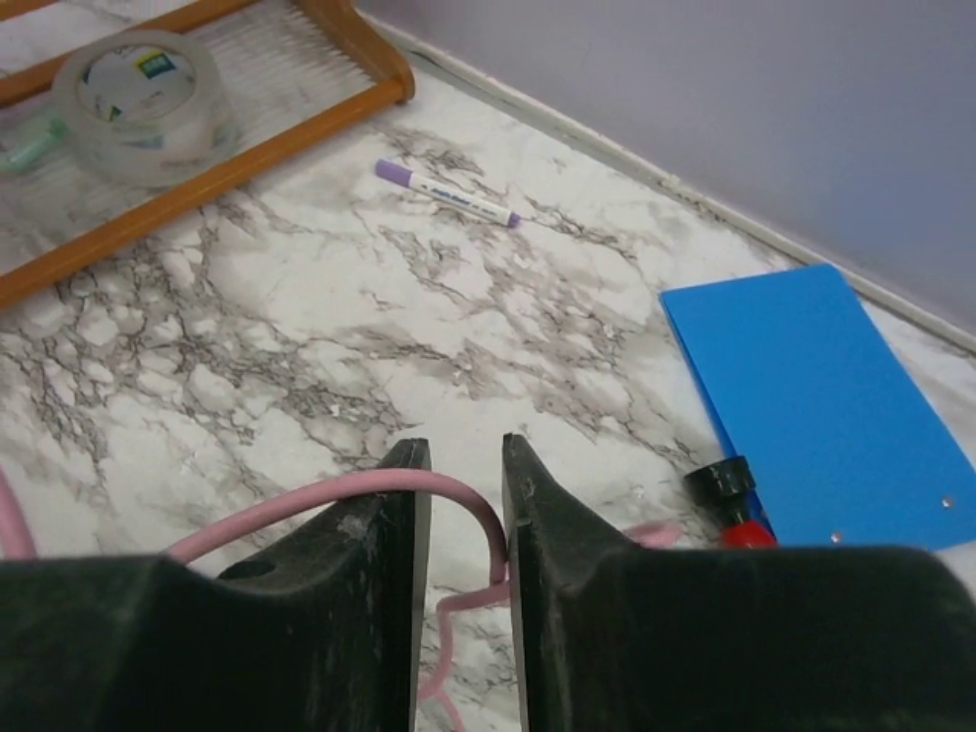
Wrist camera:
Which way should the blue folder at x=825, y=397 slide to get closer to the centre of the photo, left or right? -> left
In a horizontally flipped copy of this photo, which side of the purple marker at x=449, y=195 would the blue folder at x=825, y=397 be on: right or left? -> left
